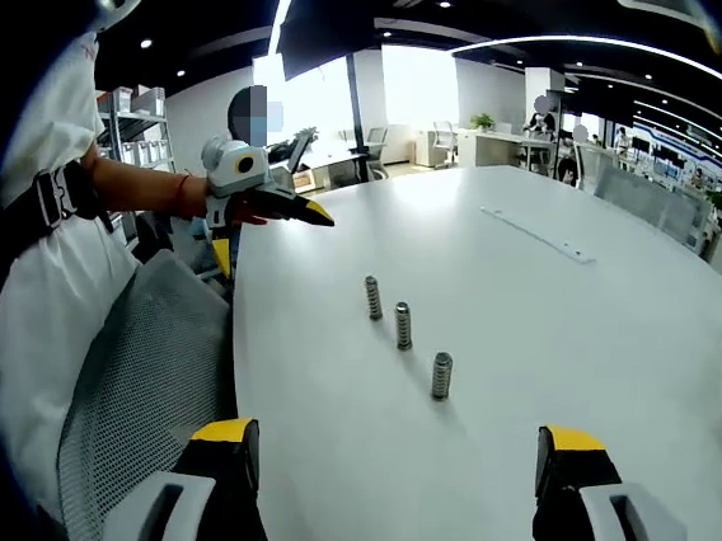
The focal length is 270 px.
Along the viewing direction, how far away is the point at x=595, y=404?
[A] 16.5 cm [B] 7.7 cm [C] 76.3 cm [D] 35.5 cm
A
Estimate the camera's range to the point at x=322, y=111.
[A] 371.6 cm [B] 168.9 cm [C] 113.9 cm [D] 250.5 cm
A
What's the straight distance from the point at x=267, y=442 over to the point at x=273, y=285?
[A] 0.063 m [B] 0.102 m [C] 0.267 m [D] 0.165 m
C
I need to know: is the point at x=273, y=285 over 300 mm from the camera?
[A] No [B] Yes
B
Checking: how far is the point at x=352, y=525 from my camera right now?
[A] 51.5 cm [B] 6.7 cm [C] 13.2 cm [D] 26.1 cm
C
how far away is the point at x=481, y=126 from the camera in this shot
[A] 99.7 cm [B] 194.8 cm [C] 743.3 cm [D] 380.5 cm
D
